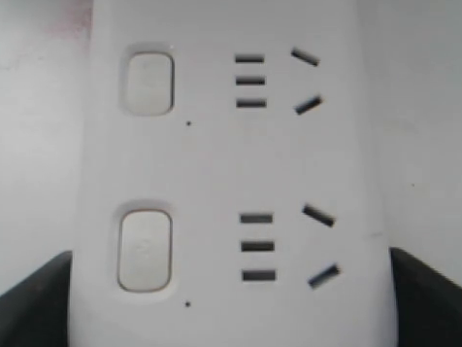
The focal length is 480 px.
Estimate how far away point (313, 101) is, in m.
0.11
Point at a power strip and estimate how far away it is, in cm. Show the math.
Location: (231, 286)
Endpoints: (82, 188), (376, 188)
Apparent size = 376 − 82 = 294 px
Real size ≈ 6.5 cm
Depth = focal length × real size / apparent size = 480 × 6.5 / 294 = 10.6 cm
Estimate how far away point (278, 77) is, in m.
0.11
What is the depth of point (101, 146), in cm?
10.7
